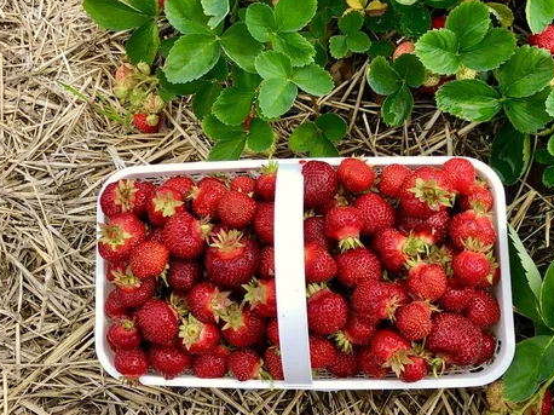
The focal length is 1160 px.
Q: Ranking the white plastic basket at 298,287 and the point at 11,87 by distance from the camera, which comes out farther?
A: The point at 11,87.
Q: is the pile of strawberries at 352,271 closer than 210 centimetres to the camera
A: yes
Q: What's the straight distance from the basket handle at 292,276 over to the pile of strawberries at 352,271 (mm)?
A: I get 72 millimetres.
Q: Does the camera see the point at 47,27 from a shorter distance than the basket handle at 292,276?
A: no
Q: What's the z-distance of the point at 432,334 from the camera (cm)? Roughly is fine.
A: It's roughly 86 centimetres from the lens.
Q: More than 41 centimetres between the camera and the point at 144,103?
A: yes
